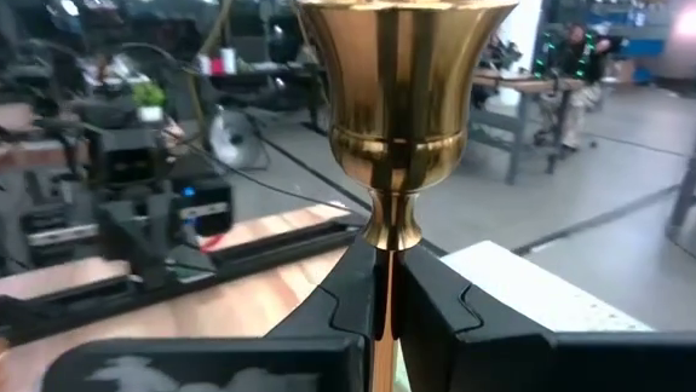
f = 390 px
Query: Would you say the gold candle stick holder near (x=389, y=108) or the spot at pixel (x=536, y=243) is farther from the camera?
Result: the spot at pixel (x=536, y=243)
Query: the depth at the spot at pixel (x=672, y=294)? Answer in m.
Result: around 1.92 meters
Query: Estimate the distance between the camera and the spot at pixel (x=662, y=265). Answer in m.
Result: around 2.15 meters
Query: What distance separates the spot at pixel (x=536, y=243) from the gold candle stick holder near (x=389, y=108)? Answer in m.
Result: around 2.57 meters
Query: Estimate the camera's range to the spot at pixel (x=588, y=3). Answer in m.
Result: around 4.83 meters
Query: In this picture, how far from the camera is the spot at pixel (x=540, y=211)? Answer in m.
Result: around 2.78 meters
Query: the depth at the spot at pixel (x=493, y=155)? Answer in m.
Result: around 3.94 meters
